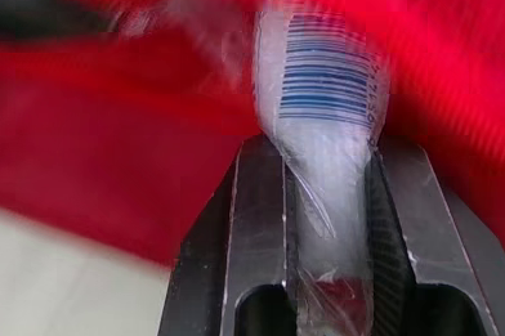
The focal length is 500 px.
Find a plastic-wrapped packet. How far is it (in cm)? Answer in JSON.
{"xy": [321, 85], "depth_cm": 7.3}
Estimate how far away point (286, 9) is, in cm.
7.5
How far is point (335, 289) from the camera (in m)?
0.070
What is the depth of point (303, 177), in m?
0.071
